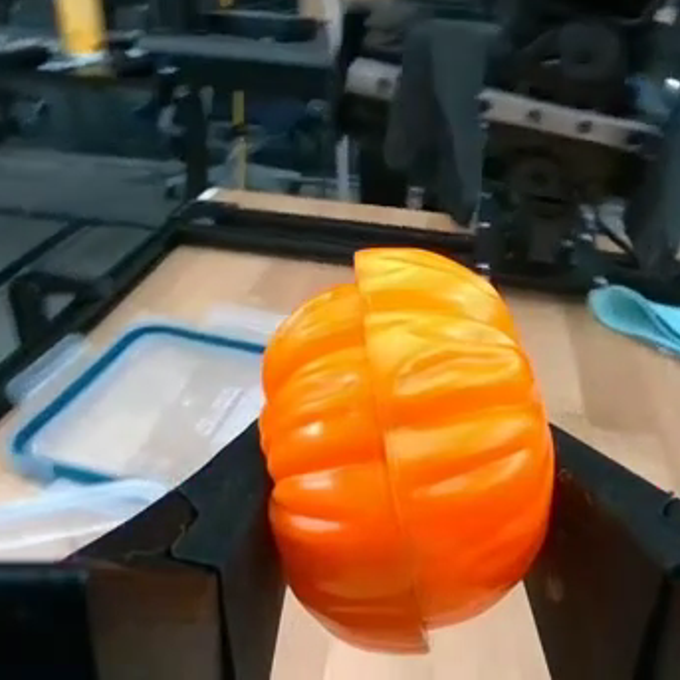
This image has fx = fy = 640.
[request] how big is the orange ribbed toy pumpkin at [403, 421] lengthwise
I need it in centimeters. Leave out the unit.
[reply] 5.0
[request] What does the orange ribbed toy pumpkin at [403, 421] measure across in centimeters? Leave out the unit.
[reply] 3.5
[request] How far away from the viewer does the orange ribbed toy pumpkin at [403, 421] sit in centimeters? Leave out the unit.
[reply] 7.6
